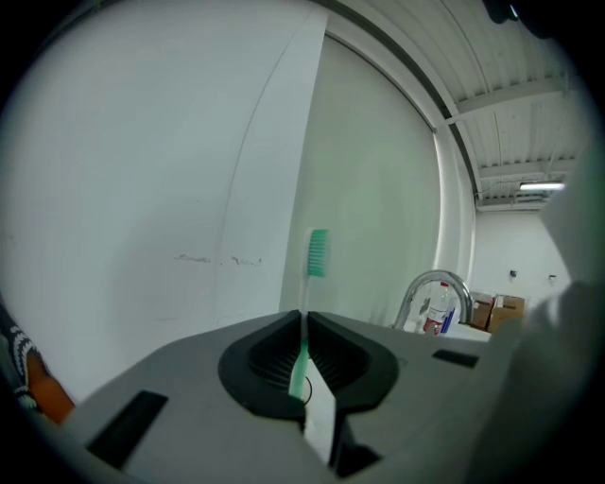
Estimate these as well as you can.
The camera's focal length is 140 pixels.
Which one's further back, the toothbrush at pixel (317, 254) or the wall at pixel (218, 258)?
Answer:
Looks like the wall.
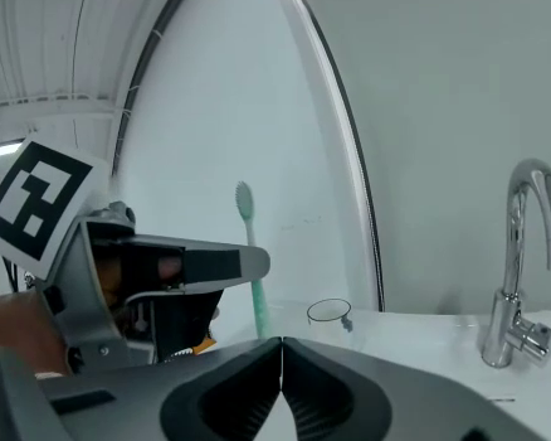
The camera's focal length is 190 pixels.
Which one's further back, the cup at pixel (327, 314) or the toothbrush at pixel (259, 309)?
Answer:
Looks like the cup.
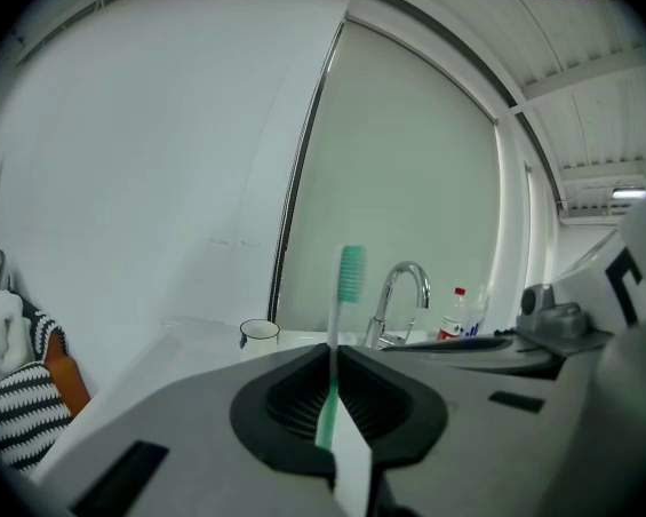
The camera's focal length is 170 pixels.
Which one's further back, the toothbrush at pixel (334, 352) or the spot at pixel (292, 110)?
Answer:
Looks like the spot at pixel (292, 110).
